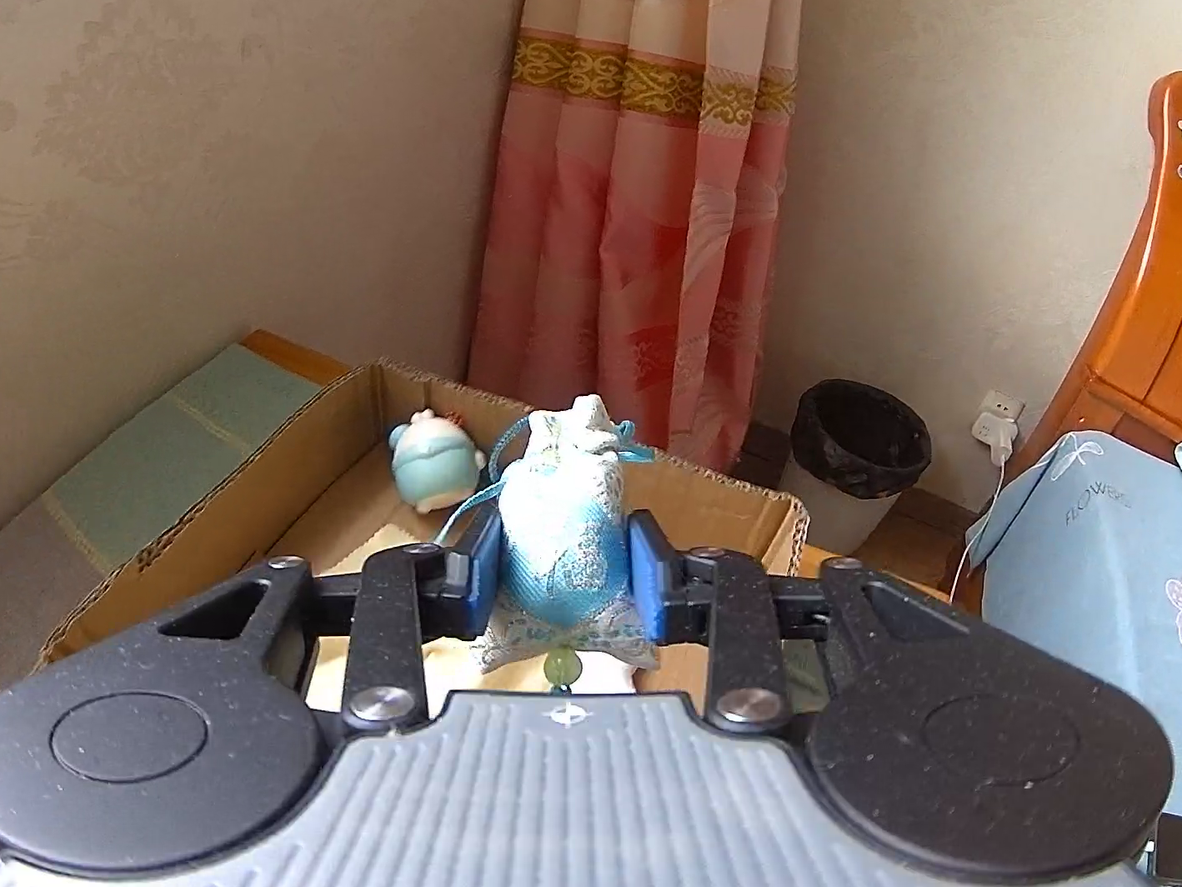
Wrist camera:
direction to move the box at [197, 526] to reach the blue embroidered sachet, left or right: right
To reach the box at [197, 526], the plush would have to move horizontally in the image, toward the left.
The depth of the box at [197, 526] relative to the blue embroidered sachet, from the camera's perspective: farther.
The depth of the blue embroidered sachet relative to the plush, from the camera's perspective: closer.
